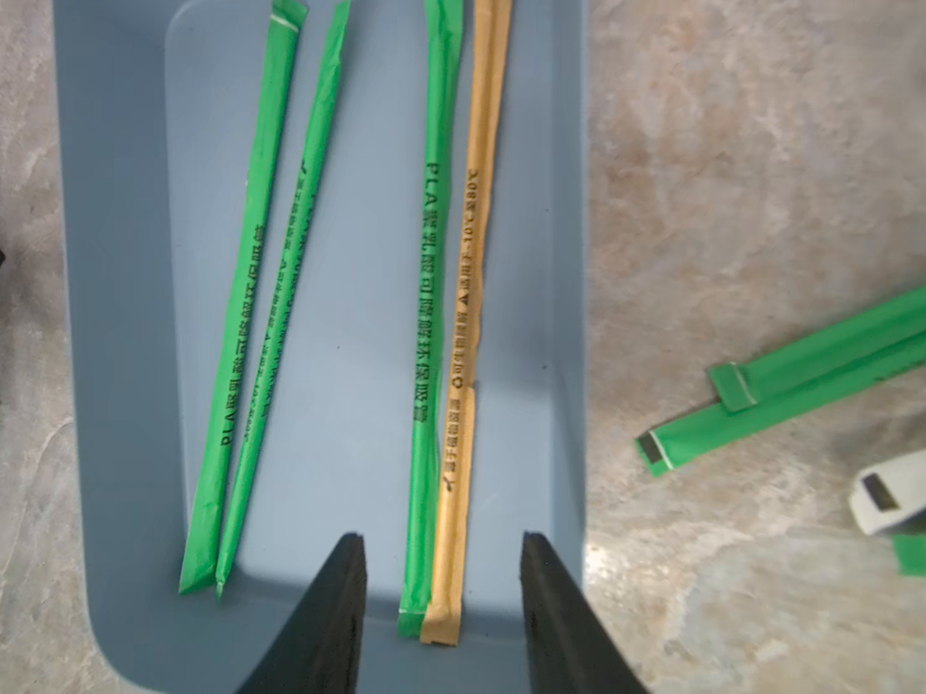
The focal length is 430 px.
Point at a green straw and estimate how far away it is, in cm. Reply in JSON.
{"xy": [332, 59], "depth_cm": 16.1}
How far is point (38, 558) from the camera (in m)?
0.226
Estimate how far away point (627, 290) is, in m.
0.153
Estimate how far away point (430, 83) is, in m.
0.157
